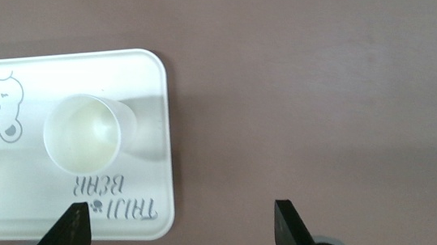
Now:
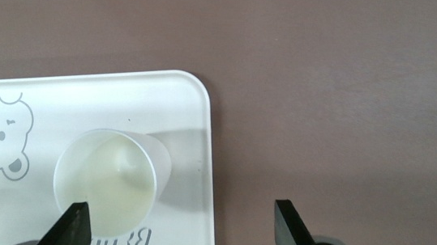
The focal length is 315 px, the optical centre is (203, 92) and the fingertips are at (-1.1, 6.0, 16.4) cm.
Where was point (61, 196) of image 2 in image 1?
[49, 153]
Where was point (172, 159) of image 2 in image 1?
[137, 119]
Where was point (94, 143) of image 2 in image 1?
[74, 108]
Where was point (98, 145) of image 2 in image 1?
[77, 108]
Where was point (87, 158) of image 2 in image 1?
[69, 120]
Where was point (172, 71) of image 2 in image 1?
[135, 50]
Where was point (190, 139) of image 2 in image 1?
[151, 104]
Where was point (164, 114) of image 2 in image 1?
[130, 84]
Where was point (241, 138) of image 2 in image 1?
[192, 102]
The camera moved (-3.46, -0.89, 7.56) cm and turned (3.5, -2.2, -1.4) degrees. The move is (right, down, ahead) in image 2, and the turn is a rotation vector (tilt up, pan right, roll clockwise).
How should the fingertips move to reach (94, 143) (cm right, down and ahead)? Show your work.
In image 1: (74, 108)
Lens distortion: small
Corrected for the turn = (74, 108) rotated by (-3.5, 2.2, 1.4) degrees = (87, 124)
Disparity in y = 124 − 143 = -19 px
Pixels from centre = 124 − 92 = 32 px
Depth = (focal length × move down − pixels from centre × move ahead) / disparity = (315 × (-0.89) − 32 × 7.56) / (-19) = (-280.35 − 241.92) / (-19) = -522.27 / (-19) = 27.5 cm
Right of the camera = (x − centre x) × depth / focal length = (94 − 203) × 27.5 / 315 = -9.5 cm
Down from the camera = (y − centre y) × depth / focal length = (143 − 92) × 27.5 / 315 = 4.5 cm
From the fingertips = (right, down, depth) − fingertips = (-9.5, 4.5, 27.5) − (-1.1, 6.0, 16.4) = (-8.4, -1.5, 11.1) cm
Between the fingers? no
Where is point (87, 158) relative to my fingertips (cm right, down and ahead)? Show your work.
In image 1: (69, 120)
Lens distortion: small
Corrected for the turn = (69, 120) rotated by (-3.5, 2.2, 1.4) degrees = (81, 136)
Disparity in y = 136 − 158 = -22 px
Pixels from centre = 136 − 92 = 44 px
Depth = (focal length × move down − pixels from centre × move ahead) / disparity = (315 × (-0.89) − 44 × 7.56) / (-22) = (-280.35 − 332.64) / (-22) = -612.99 / (-22) = 27.9 cm
Right of the camera = (x − centre x) × depth / focal length = (87 − 203) × 27.9 / 315 = -10.3 cm
Down from the camera = (y − centre y) × depth / focal length = (158 − 92) × 27.9 / 315 = 5.8 cm
From the fingertips = (right, down, depth) − fingertips = (-10.3, 5.8, 27.9) − (-1.1, 6.0, 16.4) = (-9.2, -0.2, 11.5) cm
Between the fingers? no
